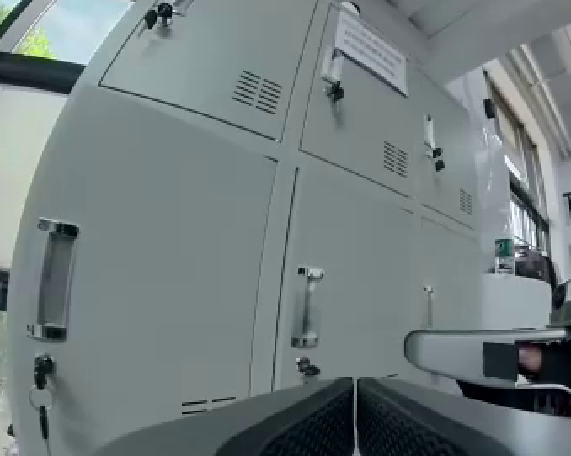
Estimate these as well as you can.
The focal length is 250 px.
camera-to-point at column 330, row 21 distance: 47.7 cm
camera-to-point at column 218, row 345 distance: 28.4 cm
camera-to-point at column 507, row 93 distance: 316.1 cm
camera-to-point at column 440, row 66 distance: 131.1 cm
